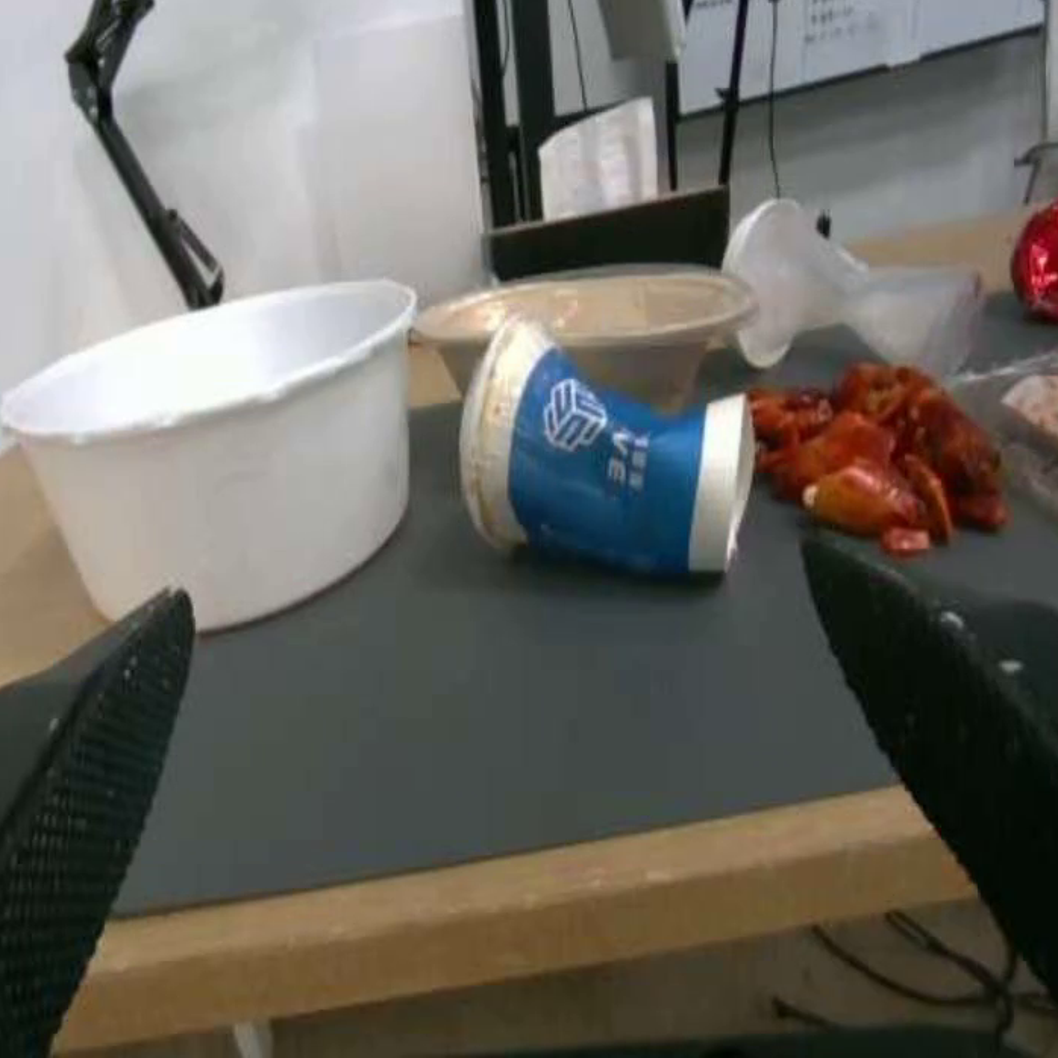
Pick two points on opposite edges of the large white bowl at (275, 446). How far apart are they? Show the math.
Real span ≈ 18.0 cm
Edges: (57, 520), (406, 403)
Span in the image = √((406 - 57)² + (520 - 403)²) = 368 px
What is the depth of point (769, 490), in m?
0.374
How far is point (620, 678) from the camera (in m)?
0.284
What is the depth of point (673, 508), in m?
0.300
